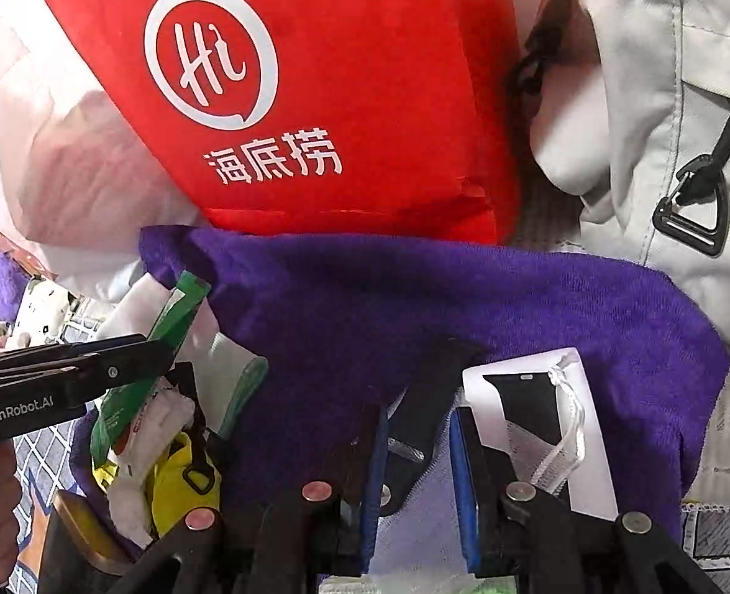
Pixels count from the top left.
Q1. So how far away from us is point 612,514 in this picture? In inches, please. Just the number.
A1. 3.7

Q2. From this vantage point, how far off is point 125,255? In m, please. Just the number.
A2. 0.276

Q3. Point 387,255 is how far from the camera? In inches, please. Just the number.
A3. 7.8

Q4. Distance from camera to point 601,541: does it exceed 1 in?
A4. yes

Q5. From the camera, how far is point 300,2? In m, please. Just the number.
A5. 0.109

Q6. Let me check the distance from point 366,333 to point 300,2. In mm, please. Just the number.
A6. 165

